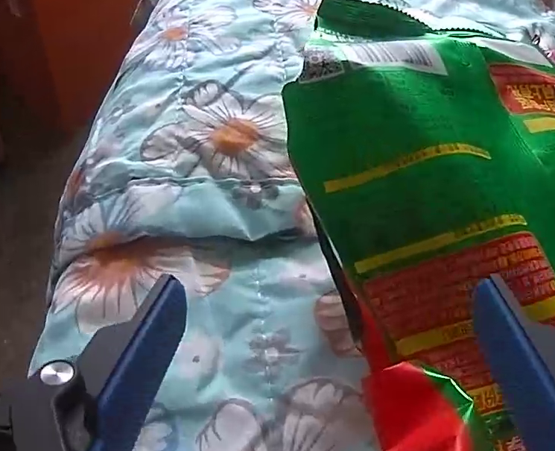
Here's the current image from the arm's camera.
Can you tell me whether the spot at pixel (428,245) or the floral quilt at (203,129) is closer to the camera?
Pretty sure it's the spot at pixel (428,245).
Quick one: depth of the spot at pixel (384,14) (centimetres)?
Approximately 18.3 cm.
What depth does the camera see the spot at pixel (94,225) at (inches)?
Looks like 6.9 in.
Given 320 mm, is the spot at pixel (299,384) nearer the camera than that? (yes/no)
Yes
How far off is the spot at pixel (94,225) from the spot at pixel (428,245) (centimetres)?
~12.6 cm
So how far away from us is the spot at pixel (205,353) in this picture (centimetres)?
Close to 14.5 cm.
